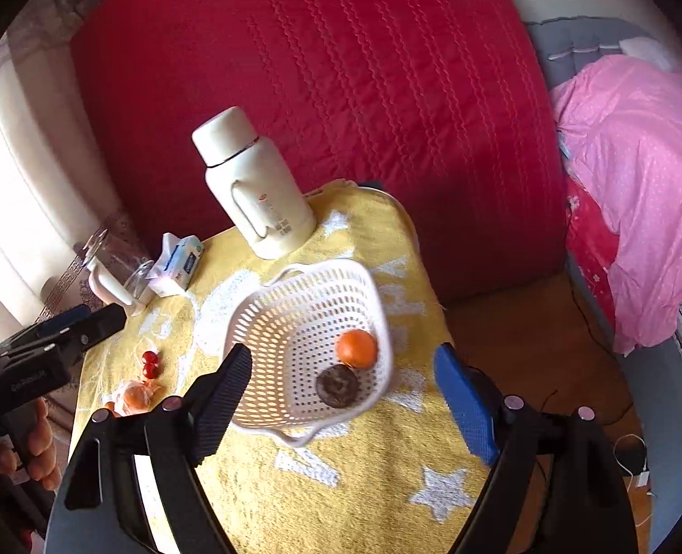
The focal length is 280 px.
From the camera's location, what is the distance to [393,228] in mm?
415

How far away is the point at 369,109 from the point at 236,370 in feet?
2.783

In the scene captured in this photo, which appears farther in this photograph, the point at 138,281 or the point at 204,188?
the point at 204,188

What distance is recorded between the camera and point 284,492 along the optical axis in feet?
0.673

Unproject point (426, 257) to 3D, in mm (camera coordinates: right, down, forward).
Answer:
(309, -70, 964)

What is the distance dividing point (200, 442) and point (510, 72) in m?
1.066

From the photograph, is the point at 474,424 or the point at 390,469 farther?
the point at 390,469

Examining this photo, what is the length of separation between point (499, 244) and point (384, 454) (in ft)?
3.033

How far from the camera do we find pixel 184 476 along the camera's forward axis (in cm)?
4.8

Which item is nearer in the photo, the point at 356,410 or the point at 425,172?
the point at 356,410

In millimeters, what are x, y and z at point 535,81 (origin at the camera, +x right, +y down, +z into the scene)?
(655, -654, 577)

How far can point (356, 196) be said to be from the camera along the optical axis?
48.8 centimetres

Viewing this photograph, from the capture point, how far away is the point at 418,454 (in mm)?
200

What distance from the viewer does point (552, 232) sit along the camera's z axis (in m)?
0.842

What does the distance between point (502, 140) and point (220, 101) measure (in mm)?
947

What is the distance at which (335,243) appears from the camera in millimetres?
418

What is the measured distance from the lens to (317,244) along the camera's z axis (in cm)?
43.2

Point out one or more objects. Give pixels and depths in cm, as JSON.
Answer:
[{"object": "dark brown round fruit", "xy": [338, 385], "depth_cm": 24.4}, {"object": "round orange fruit", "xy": [356, 349], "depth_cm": 25.0}, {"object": "orange packet", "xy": [136, 396], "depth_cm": 31.0}]
